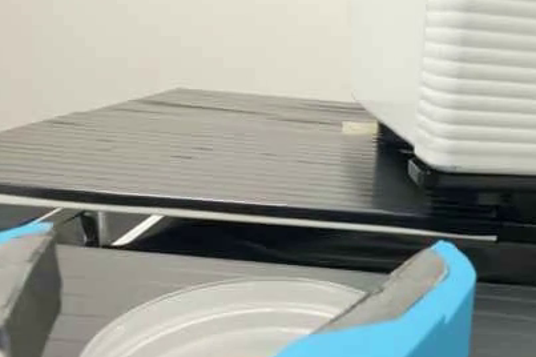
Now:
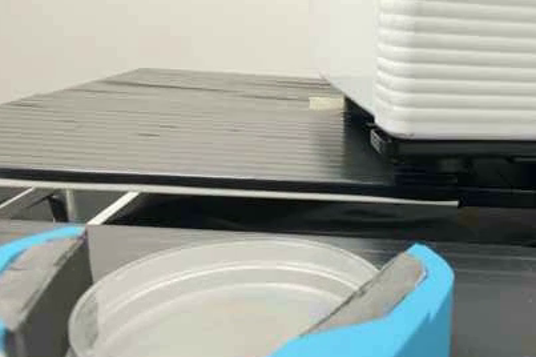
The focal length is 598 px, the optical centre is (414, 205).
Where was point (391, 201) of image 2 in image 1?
[423, 234]
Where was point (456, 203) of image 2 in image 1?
[493, 238]
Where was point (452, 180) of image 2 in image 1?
[490, 214]
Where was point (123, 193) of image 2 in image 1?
[147, 216]
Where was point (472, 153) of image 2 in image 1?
[514, 188]
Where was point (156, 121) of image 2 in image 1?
[189, 143]
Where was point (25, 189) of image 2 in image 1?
[54, 209]
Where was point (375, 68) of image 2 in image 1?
[415, 97]
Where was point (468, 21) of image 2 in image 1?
[516, 51]
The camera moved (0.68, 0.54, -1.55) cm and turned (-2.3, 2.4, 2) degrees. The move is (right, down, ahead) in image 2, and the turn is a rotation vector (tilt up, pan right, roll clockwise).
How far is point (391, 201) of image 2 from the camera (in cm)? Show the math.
Same point in image 1: (423, 234)
Lens distortion: small
Corrected for the turn = (423, 234) rotated by (2.3, -2.4, -2) degrees = (399, 210)
Disparity in y = 210 - 201 = 9 px, too small to triangulate
Depth ≈ 39.5 cm
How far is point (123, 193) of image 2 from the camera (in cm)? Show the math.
Same point in image 1: (147, 216)
Lens distortion: small
Corrected for the turn = (147, 216) rotated by (2.3, -2.4, -2) degrees = (117, 202)
Disparity in y = 202 - 193 = 9 px, too small to triangulate
Depth ≈ 40.4 cm
